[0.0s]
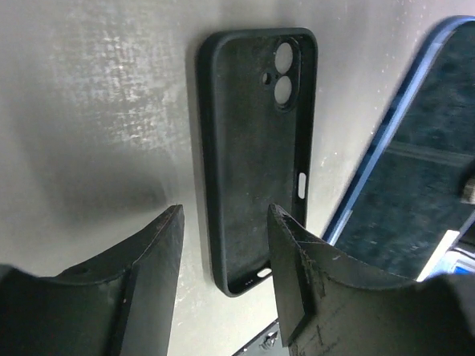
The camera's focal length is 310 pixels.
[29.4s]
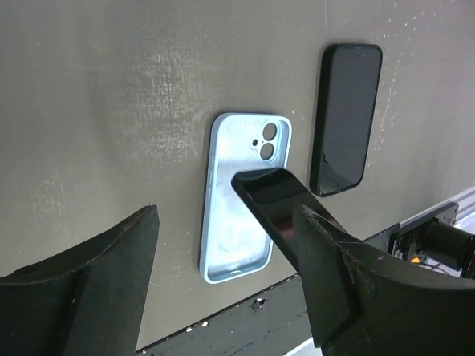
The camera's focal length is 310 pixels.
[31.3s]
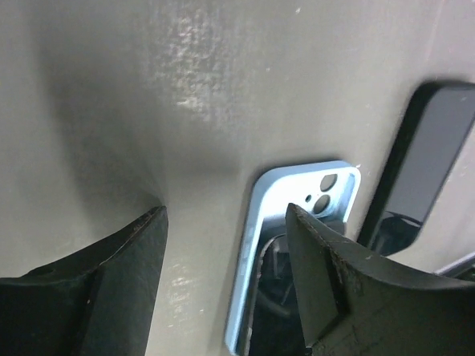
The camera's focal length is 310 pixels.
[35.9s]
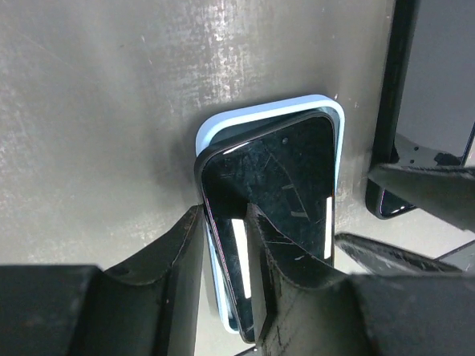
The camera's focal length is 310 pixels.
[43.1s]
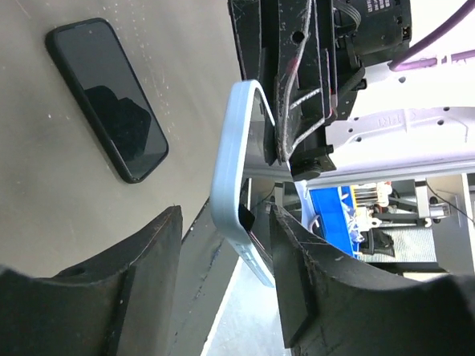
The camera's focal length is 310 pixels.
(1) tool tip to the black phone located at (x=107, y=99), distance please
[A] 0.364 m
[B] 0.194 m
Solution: [B]
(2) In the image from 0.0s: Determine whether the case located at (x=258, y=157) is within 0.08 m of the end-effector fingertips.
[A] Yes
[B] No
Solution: [A]
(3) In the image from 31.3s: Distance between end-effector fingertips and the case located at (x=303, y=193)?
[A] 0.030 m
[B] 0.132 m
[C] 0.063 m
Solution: [C]
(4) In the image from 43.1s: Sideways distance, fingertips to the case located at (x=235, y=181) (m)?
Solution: right by 0.004 m
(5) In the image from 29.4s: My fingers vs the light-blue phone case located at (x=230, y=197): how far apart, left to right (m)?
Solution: right by 0.005 m
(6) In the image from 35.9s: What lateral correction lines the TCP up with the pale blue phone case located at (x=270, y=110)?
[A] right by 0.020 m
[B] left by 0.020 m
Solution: [A]
